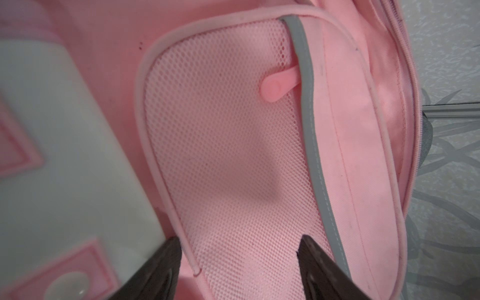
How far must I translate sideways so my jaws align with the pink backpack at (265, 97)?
right by 0.016 meters
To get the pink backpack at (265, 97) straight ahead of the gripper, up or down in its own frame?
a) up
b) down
a) up
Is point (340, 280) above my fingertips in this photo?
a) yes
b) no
b) no
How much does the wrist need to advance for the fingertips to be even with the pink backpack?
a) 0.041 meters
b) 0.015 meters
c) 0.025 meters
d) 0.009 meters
a) 0.041 meters
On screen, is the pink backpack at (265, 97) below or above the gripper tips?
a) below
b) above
b) above
